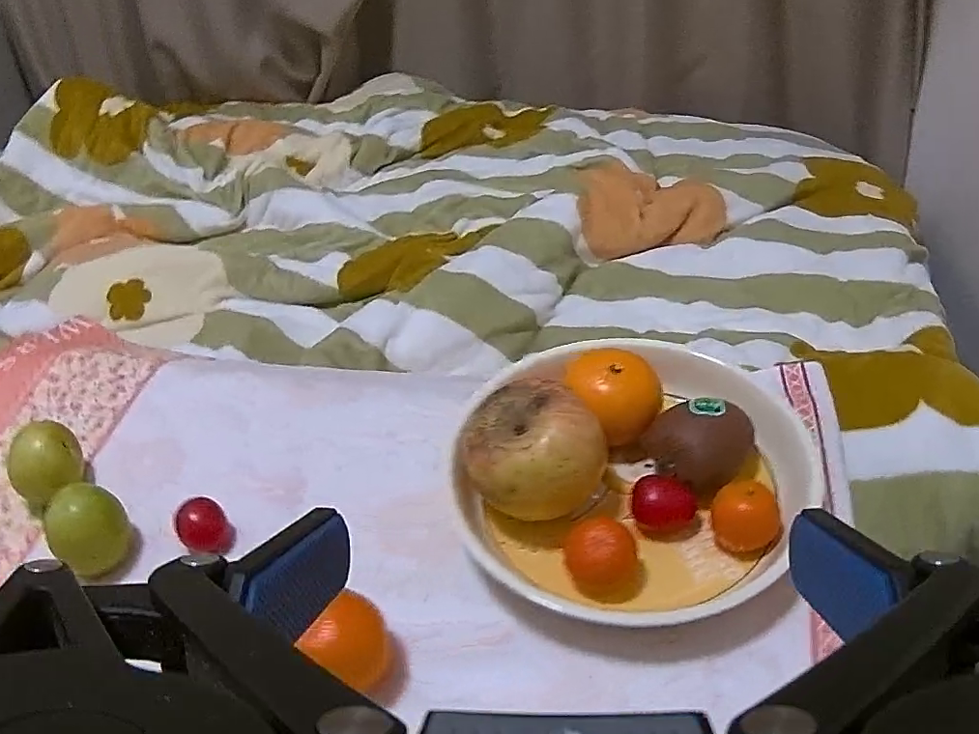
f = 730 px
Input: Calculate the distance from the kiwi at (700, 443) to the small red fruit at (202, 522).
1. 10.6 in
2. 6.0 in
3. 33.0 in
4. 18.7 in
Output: 1. 10.6 in
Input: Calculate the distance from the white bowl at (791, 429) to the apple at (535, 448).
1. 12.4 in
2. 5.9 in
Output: 2. 5.9 in
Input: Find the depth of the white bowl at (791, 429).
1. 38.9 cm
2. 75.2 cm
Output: 1. 38.9 cm
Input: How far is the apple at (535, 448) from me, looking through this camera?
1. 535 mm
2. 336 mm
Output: 2. 336 mm
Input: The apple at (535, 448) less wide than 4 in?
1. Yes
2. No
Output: 1. Yes
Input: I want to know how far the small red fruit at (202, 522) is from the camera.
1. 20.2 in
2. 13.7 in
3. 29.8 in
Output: 2. 13.7 in
